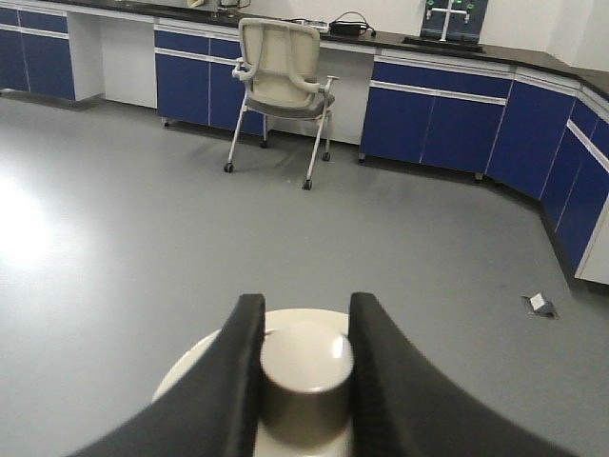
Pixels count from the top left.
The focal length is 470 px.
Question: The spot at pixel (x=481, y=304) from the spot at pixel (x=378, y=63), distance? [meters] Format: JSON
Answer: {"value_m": 1.59}

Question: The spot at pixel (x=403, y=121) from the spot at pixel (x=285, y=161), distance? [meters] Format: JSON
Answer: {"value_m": 0.78}

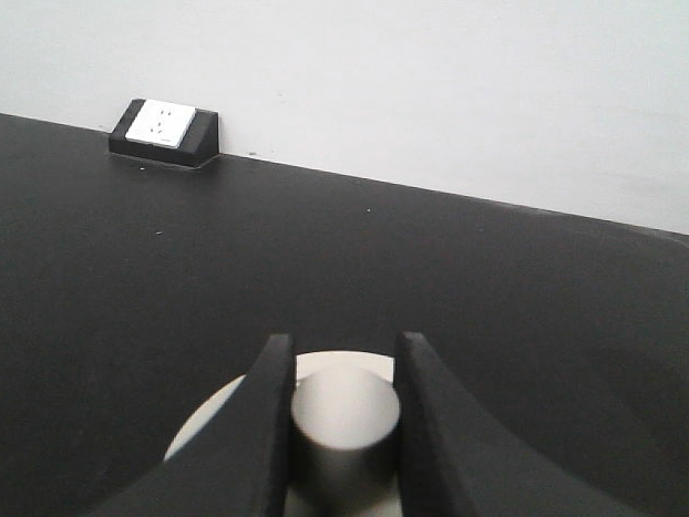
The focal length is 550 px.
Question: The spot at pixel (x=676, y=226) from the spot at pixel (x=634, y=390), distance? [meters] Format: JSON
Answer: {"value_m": 0.43}

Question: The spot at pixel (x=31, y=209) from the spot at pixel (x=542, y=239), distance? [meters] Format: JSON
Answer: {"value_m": 0.64}

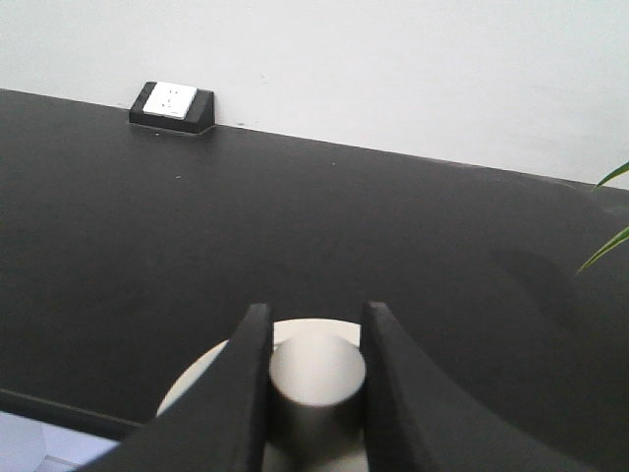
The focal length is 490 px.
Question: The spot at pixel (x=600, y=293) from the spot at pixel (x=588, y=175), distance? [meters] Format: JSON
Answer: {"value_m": 0.43}

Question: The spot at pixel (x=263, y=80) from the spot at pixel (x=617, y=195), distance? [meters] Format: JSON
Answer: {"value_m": 0.70}

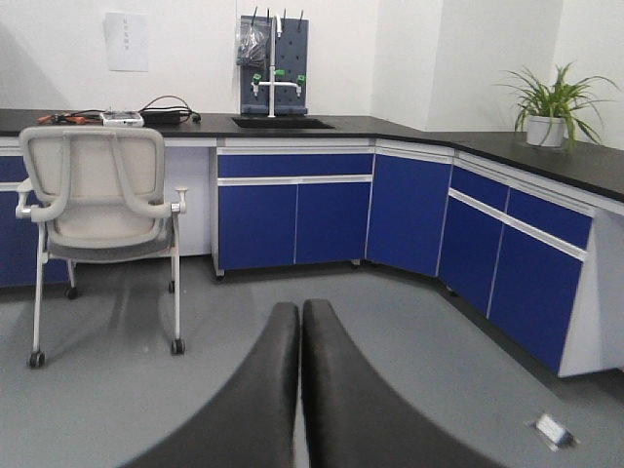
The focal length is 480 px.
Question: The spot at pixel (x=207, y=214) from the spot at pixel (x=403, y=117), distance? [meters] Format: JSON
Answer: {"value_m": 1.20}

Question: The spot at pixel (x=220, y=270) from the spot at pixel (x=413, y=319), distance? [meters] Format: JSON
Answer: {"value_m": 0.94}

